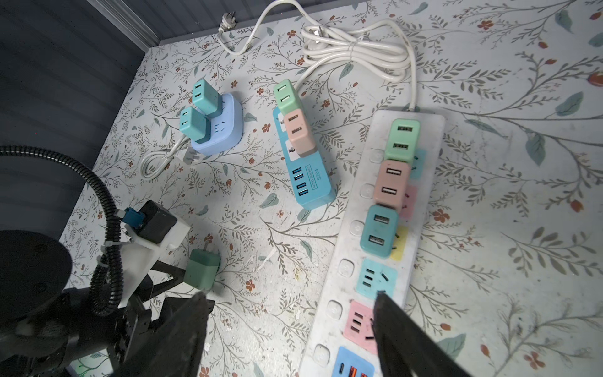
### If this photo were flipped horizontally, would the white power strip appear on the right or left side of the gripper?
left

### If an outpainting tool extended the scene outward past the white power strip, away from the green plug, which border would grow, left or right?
right

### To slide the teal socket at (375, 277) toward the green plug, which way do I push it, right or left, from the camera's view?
left

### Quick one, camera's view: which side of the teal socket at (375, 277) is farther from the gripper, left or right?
right

